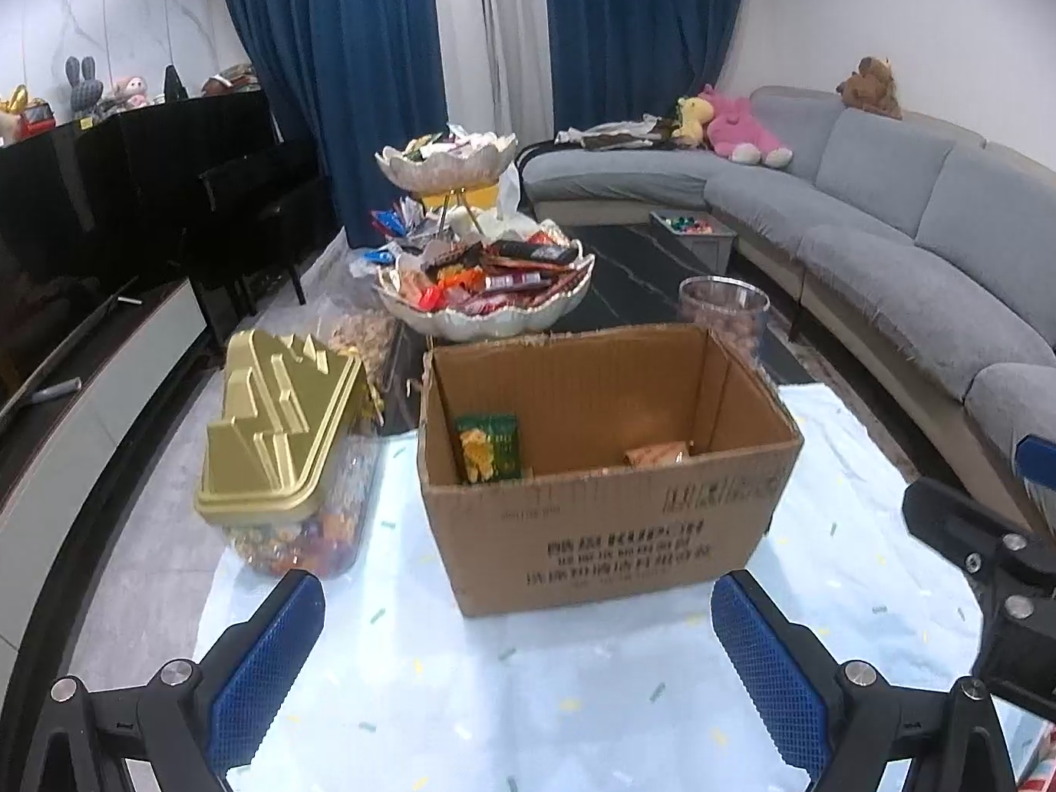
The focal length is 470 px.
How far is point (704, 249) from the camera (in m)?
1.596
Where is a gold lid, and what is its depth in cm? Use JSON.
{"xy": [291, 391], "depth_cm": 35.3}
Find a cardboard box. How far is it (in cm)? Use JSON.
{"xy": [585, 529], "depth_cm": 27.8}
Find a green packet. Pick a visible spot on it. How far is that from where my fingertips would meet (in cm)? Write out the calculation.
Where the fingertips would meet: pixel (517, 562), depth ~ 13.1 cm
Green packet: pixel (486, 435), depth ~ 38.0 cm
Ahead = object depth - fingertip depth = 38.0 - 13.1 = 24.9 cm
Right of the fingertips ~ -2.5 cm
Down from the fingertips ~ -3.8 cm
Distance = sqrt(ahead**2 + right**2 + down**2) = sqrt(24.9**2 + (-2.5)**2 + (-3.8)**2) = 25.3 cm
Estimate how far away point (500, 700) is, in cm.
29.6
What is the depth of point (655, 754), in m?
0.254
